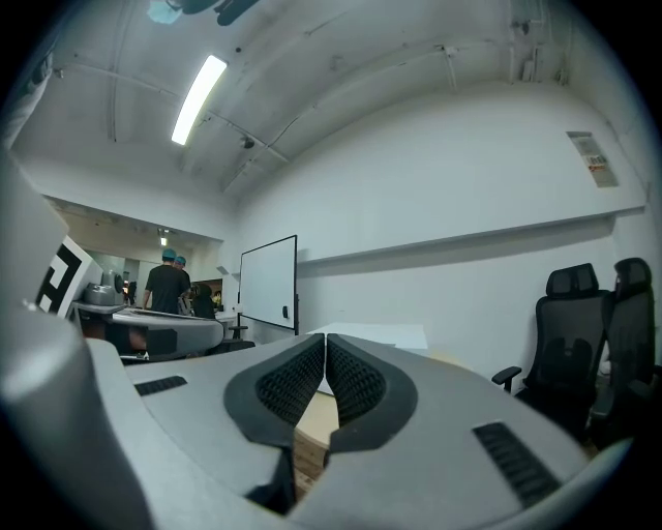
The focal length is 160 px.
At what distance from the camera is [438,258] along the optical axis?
1.02 meters

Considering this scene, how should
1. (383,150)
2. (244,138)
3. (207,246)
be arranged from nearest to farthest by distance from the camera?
(383,150) < (244,138) < (207,246)

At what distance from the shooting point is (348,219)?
1.36 meters

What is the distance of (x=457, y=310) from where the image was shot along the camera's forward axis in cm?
88.5

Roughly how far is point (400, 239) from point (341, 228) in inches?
21.18

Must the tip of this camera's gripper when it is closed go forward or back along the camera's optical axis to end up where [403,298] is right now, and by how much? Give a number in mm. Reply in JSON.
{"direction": "forward", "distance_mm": 1026}

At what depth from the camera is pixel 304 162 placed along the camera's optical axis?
1909 mm

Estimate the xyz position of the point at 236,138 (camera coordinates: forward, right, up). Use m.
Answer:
(1.719, -1.380, 1.806)

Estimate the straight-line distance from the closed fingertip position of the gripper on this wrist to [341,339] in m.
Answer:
0.02

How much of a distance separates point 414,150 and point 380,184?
1.417 feet

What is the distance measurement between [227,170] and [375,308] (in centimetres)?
328.6

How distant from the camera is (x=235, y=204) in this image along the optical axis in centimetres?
302.2

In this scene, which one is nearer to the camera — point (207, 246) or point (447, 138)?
point (447, 138)

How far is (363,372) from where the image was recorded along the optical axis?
70 mm

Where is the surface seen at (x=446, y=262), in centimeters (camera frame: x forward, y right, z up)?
(98.3, 83.6, -0.5)

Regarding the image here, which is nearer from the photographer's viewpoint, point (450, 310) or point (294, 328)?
point (450, 310)

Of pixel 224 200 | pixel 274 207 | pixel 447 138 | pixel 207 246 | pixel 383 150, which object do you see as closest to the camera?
pixel 447 138

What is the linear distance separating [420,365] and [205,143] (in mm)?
3141

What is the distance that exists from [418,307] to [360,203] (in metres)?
0.98

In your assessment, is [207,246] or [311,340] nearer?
[311,340]

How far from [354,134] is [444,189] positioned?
1.22 m

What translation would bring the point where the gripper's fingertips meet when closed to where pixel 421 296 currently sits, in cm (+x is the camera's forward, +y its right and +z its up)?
(94.9, 68.1, -20.6)

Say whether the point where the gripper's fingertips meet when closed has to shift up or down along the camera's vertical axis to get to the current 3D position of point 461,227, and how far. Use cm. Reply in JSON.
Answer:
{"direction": "up", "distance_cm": 27.9}

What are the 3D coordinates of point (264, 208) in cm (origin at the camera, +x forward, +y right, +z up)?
(228.9, -105.2, 84.1)

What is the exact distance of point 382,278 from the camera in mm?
1261

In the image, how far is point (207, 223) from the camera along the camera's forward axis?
2.51 m

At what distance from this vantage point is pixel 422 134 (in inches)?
40.42
